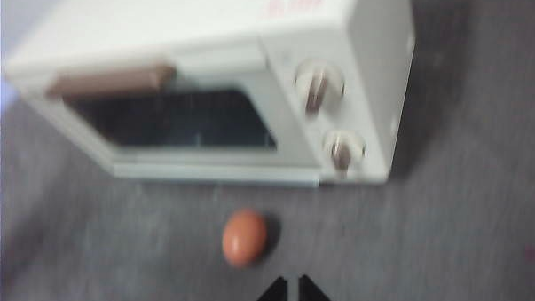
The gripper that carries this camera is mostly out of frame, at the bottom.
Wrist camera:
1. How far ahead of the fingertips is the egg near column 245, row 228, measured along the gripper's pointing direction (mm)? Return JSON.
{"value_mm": 246}
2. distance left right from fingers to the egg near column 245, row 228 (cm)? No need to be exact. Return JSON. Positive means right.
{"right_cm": -4}
